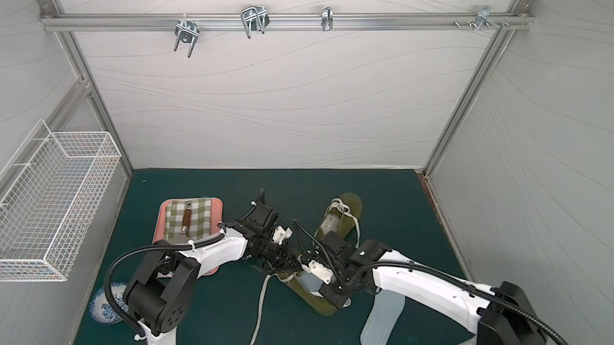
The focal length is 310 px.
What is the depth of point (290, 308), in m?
0.891
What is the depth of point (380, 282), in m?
0.577
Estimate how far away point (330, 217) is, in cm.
106.3
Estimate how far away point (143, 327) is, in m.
0.532
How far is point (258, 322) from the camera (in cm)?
86.3
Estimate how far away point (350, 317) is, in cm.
87.2
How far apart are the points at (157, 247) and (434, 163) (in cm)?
109.9
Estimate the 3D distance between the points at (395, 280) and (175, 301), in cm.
37.3
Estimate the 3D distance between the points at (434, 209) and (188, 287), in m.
0.969
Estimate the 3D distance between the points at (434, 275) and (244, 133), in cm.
81.1
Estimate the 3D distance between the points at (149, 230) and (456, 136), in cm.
111.4
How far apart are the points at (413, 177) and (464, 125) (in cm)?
26.5
